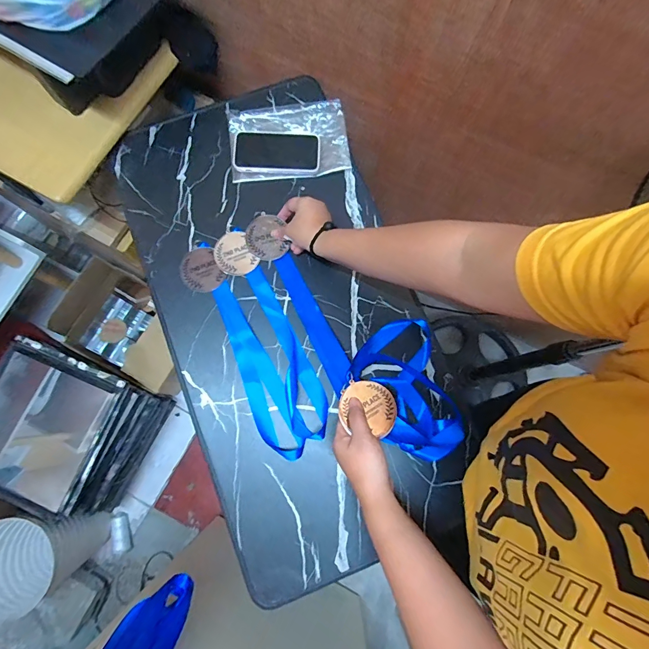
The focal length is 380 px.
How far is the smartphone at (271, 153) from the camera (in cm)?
65.7
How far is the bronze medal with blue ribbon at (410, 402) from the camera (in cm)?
55.9
